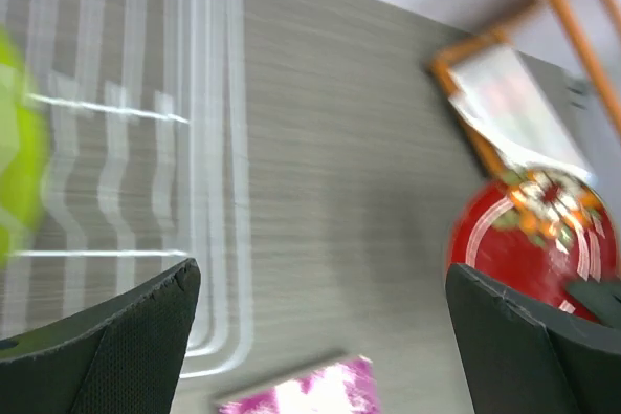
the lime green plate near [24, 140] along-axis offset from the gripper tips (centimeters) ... 13
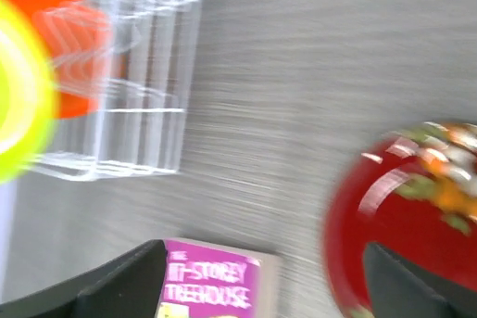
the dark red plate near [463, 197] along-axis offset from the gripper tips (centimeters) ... 7
